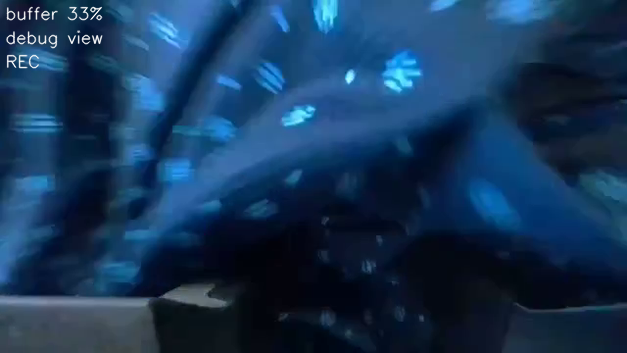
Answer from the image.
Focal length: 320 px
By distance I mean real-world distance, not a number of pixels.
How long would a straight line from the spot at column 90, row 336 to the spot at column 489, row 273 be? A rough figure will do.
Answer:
7cm
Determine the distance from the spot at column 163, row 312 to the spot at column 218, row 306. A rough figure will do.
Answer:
2cm
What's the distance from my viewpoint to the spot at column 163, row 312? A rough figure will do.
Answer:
4cm
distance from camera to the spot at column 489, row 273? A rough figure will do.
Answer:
7cm
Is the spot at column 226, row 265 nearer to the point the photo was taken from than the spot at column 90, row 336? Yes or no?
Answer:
No
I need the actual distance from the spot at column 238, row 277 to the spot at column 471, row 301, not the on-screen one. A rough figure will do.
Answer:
5cm
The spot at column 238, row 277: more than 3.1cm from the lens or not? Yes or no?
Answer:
Yes
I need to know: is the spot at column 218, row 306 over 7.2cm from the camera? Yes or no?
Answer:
No
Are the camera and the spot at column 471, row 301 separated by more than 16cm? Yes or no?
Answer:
No
